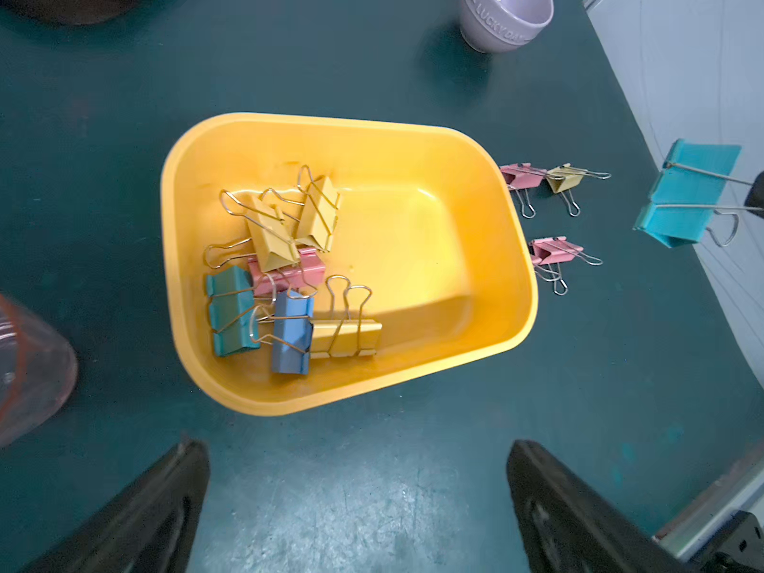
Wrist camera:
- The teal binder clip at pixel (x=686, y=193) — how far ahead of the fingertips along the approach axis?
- 107 mm
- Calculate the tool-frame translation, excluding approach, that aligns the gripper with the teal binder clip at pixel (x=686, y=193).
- right: 174 mm, up: 48 mm
